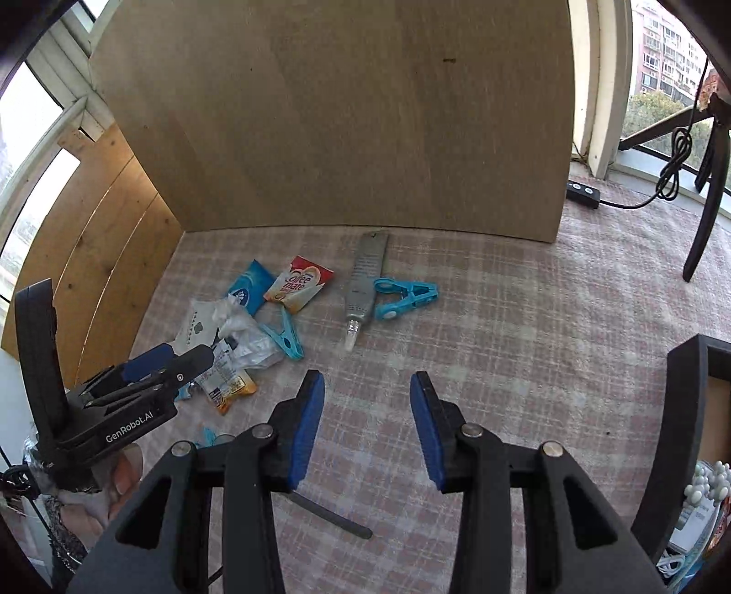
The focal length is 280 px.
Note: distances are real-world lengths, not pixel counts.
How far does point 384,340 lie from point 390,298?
0.037 m

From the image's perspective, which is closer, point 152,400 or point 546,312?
point 152,400

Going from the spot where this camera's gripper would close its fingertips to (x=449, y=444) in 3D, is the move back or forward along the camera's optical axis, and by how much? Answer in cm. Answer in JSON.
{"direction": "back", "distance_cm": 5.6}

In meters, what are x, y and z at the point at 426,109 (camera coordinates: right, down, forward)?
(0.042, -0.135, 0.158)

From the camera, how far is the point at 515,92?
12.1 cm

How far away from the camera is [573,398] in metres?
0.152

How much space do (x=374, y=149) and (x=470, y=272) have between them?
0.127 meters

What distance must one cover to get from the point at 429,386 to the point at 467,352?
104mm

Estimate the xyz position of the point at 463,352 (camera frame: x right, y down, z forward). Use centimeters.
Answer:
(7.1, 3.5, 19.7)

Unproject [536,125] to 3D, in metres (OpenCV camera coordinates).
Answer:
(0.113, -0.119, 0.134)

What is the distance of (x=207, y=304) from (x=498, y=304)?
11.37 inches

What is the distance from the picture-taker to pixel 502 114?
139 millimetres

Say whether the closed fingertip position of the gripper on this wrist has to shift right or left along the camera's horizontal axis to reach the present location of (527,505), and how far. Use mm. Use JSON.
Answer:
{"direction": "right", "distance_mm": 46}

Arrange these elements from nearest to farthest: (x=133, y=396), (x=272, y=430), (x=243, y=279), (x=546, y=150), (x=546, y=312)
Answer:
(x=272, y=430) < (x=133, y=396) < (x=546, y=150) < (x=546, y=312) < (x=243, y=279)

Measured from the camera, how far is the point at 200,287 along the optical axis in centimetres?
34.0

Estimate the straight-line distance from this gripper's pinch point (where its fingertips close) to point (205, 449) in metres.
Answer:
0.079

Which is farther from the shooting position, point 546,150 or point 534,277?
point 534,277

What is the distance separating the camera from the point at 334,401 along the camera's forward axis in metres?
0.213

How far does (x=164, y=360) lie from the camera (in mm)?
206

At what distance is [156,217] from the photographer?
1.253 feet

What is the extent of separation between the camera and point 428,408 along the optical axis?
0.298ft

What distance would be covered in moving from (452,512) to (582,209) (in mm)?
288

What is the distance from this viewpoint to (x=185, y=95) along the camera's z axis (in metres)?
0.189

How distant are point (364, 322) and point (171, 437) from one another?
27.8 cm

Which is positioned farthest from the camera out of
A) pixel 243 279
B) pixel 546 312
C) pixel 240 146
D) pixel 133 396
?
pixel 243 279

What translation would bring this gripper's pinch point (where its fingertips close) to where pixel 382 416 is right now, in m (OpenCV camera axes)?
(0.011, 0.046, 0.067)

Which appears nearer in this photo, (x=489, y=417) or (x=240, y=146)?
(x=489, y=417)
